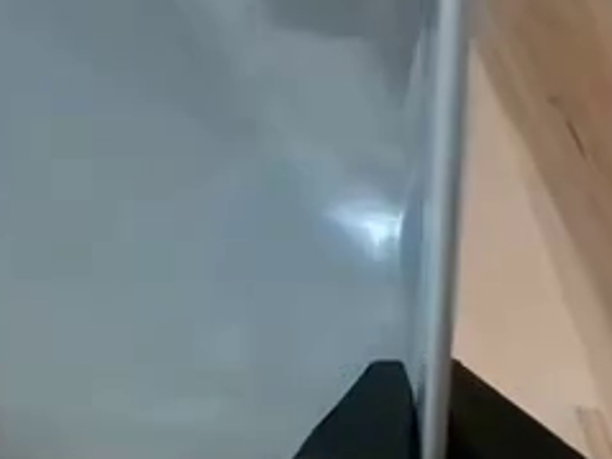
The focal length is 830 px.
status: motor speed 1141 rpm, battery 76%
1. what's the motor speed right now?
the motor speed is 1141 rpm.
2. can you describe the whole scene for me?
a smooth, shiny grey surface with a raised rim fills most of the view, and it looks like the inside of some kind of container. dark gripper fingers poke in at the bottom, on either side of the rim. on the right there's a tan, wood-like surface.
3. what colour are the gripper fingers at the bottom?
they're black.
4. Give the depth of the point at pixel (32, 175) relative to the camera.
14.1 centimetres
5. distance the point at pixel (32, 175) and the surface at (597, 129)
14.5 centimetres
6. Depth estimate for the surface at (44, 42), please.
13.8 centimetres
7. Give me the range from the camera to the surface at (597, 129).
21.7 centimetres
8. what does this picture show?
it's a close-up of a glossy grey container-like object with its rim between dark gripper fingers, next to a light wooden-looking surface.
